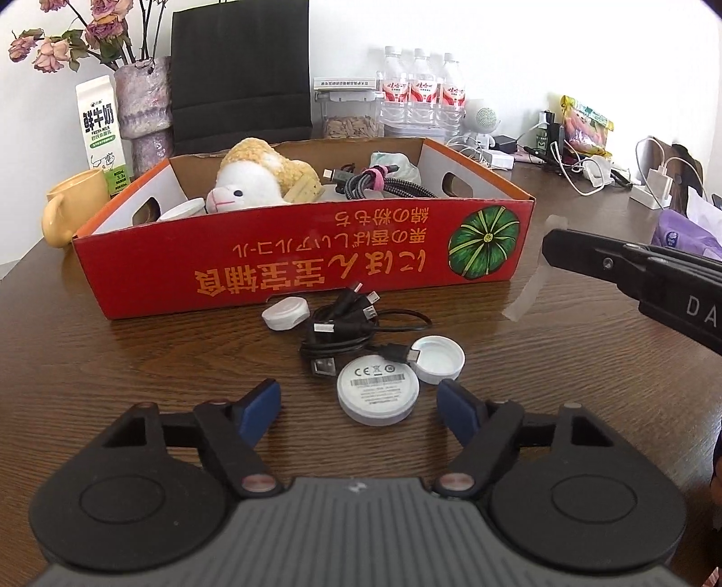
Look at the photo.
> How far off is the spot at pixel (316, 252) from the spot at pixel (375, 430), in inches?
4.4in
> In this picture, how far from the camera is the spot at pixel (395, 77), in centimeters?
56.5cm
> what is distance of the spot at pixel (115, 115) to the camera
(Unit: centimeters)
41.1cm
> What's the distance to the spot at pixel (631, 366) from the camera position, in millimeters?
177mm
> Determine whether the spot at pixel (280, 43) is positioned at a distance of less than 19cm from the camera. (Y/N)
N
